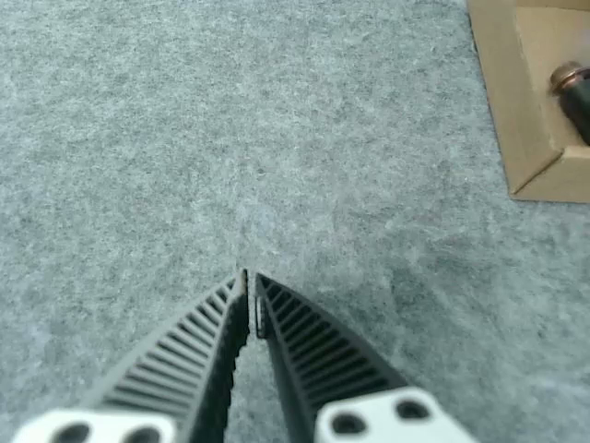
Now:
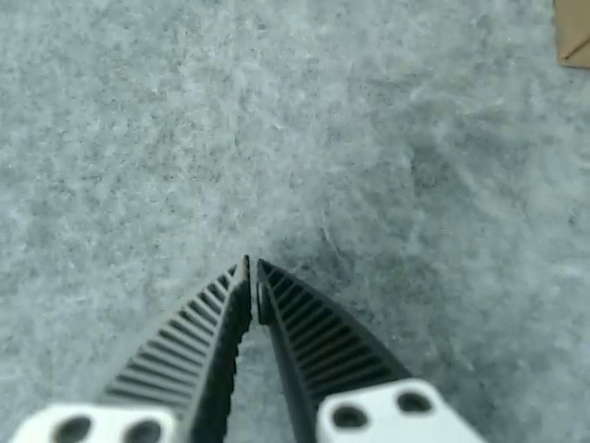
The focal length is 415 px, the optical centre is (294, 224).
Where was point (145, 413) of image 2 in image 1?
on the gripper
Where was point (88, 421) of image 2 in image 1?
on the gripper
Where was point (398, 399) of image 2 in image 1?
on the gripper
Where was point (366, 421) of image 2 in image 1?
on the gripper
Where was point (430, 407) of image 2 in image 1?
on the gripper
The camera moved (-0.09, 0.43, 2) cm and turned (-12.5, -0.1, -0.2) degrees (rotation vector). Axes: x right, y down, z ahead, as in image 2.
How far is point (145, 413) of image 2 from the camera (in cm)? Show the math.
Match in image 1: it moves with the camera, so can't triangulate
Depth by eye ≈ 7.1 cm
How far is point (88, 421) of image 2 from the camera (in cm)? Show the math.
Match in image 1: it moves with the camera, so can't triangulate
Depth by eye ≈ 7.0 cm
